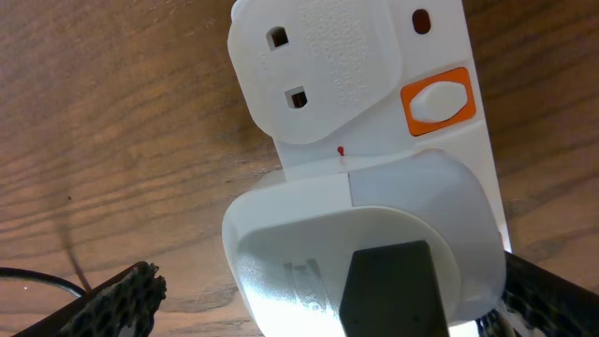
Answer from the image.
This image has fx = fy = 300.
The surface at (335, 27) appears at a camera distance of 3.4 inches.
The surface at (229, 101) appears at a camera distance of 5.1 inches.
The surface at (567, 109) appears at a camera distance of 4.1 inches.
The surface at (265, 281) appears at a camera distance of 3.1 inches.
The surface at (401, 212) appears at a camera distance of 2.6 inches.
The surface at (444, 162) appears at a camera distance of 2.8 inches.
